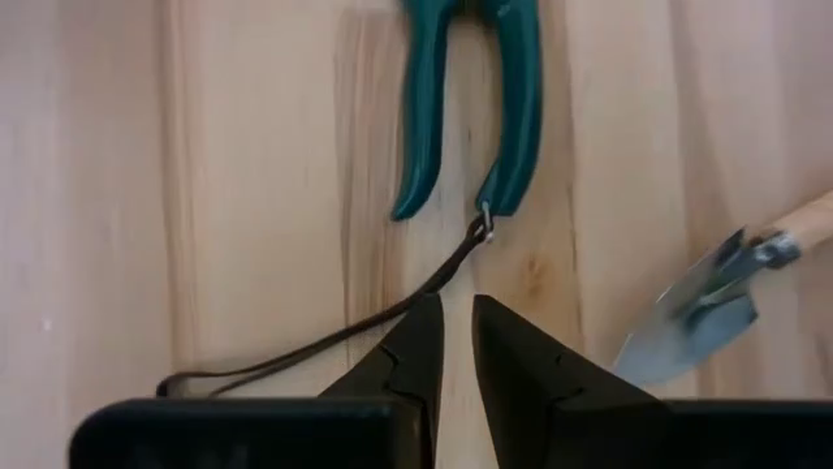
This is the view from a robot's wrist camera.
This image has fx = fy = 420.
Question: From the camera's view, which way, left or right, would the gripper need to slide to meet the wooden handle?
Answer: right

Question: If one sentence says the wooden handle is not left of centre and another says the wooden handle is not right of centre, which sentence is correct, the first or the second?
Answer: the first

